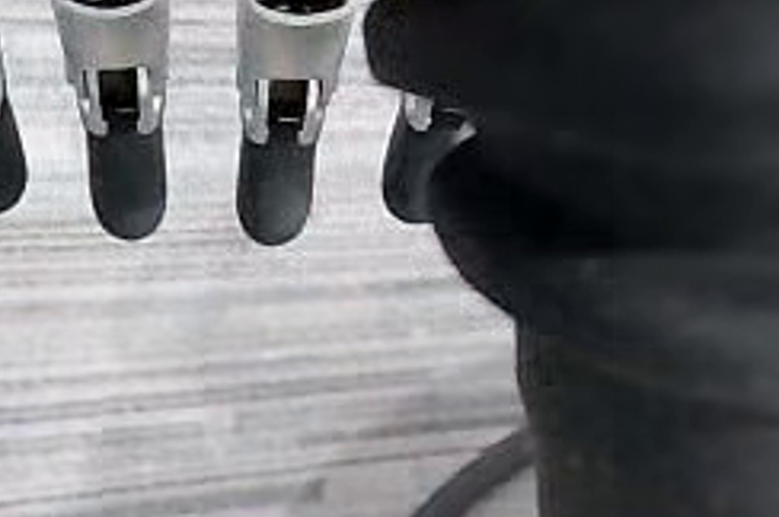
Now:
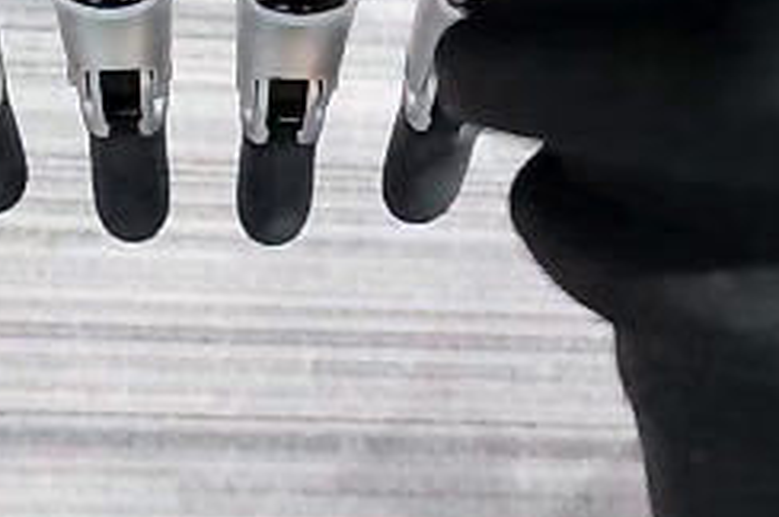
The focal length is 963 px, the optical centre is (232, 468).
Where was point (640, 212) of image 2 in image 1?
on the gripper
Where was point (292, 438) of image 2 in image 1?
out of view
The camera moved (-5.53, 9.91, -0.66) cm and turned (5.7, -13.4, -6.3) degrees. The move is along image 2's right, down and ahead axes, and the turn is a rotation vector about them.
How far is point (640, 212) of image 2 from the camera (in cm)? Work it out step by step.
In image 1: it moves with the camera, so can't triangulate
Depth ≈ 6.2 cm
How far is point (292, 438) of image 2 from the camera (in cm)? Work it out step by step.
In image 1: out of view, so can't triangulate
Depth ≈ 56.7 cm
